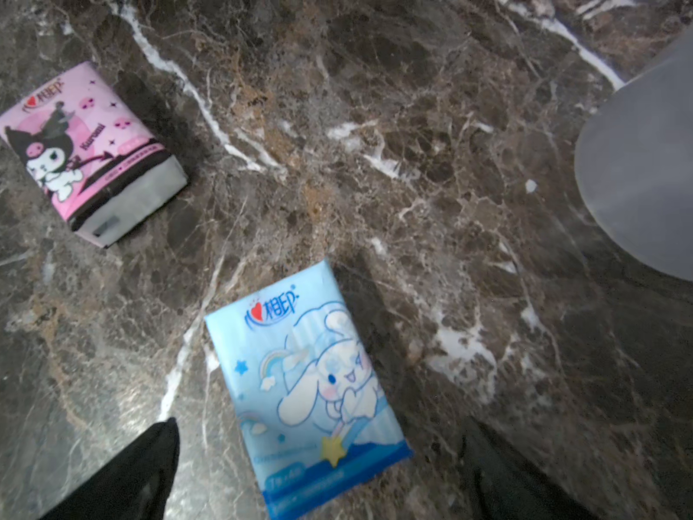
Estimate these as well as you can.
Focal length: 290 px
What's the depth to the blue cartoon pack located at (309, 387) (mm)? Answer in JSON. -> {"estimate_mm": 105}
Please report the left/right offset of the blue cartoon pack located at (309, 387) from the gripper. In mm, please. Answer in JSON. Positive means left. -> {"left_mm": 3}
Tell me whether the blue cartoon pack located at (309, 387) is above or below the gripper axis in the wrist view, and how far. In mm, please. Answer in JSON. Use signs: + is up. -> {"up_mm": 5}
